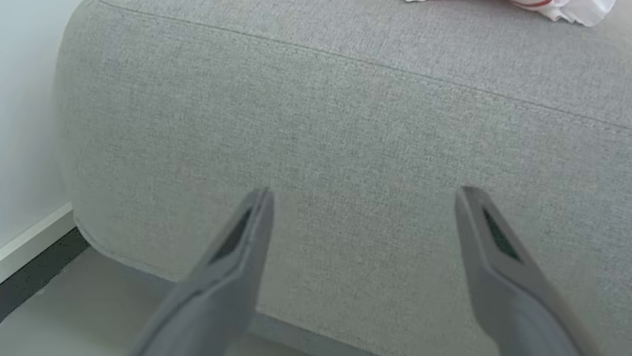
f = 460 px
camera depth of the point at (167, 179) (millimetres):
330
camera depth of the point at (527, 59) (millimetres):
265
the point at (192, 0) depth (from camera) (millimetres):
312
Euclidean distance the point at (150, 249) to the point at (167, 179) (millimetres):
67
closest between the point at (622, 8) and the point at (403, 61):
point at (403, 61)
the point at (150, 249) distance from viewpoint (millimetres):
362
